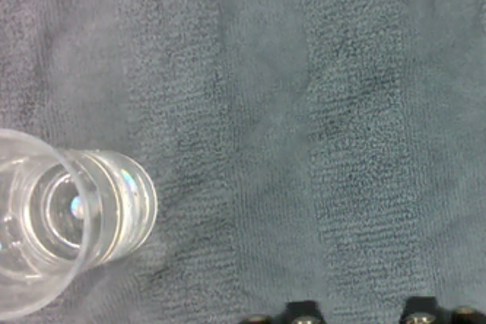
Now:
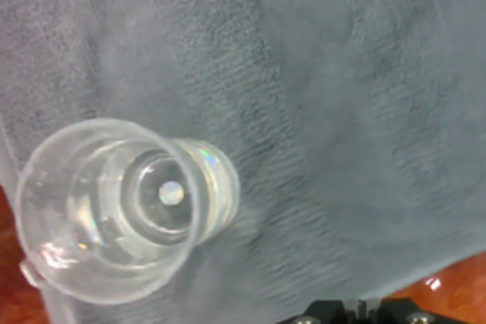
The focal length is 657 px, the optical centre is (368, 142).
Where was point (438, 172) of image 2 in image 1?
[359, 247]
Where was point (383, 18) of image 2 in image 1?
[340, 81]
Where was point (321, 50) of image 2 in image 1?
[272, 98]
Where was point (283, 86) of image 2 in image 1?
[226, 125]
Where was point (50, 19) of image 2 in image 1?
[11, 3]
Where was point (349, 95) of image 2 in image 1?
[289, 149]
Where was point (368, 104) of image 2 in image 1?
[306, 162]
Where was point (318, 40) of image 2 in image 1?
[272, 87]
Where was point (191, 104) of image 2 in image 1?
[130, 120]
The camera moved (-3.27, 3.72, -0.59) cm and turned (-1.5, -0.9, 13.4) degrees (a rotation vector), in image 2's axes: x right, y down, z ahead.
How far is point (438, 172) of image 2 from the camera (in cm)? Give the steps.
In image 1: (359, 247)
Lens distortion: small
With the camera's turn undone = (359, 247) rotated by (1.5, 0.9, -13.4) degrees = (392, 228)
Parallax in y = 228 - 172 = 56 px
Pixels from centre = 228 - 142 = 86 px
Depth = (focal length * move down - pixels from centre * move ahead) / parallax = (657 * 3.72 - 86 * (-0.59)) / 56 = (2444.04 - (-50.74)) / 56 = 2494.78 / 56 = 44.5 cm
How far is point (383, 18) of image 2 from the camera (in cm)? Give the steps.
In image 1: (340, 81)
Lens distortion: small
With the camera's turn undone = (340, 81) rotated by (1.5, 0.9, -13.4) degrees = (335, 71)
Parallax in y = 71 - 18 = 53 px
Pixels from centre = 71 - 142 = -71 px
Depth = (focal length * move down - pixels from centre * move ahead) / parallax = (657 * 3.72 - (-71) * (-0.59)) / 53 = (2444.04 - 41.89) / 53 = 2402.15 / 53 = 45.3 cm
